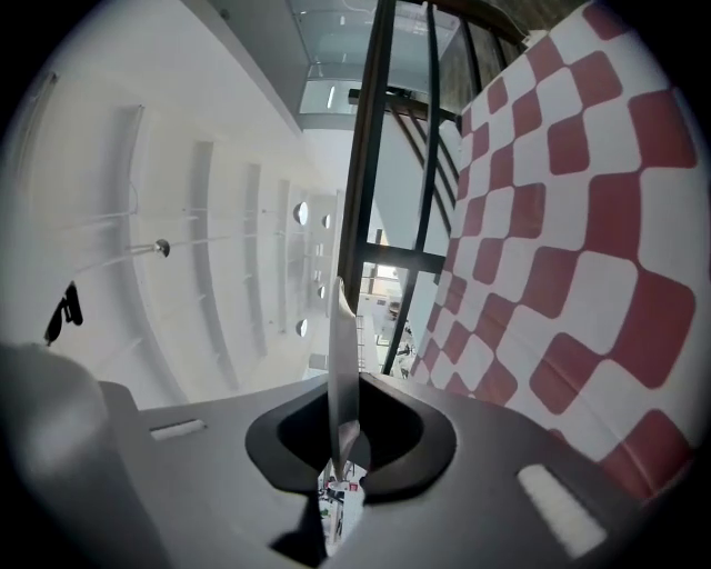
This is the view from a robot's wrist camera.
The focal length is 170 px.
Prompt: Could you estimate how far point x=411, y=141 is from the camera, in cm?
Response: 148.0 cm.

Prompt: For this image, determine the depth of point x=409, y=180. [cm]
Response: 159.8 cm.

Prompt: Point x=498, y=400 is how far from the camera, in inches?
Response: 7.2 in.

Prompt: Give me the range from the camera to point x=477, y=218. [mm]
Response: 299 mm.

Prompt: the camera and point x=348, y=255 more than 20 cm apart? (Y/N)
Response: Y.

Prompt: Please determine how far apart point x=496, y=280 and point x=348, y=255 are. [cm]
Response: 36.7 cm.

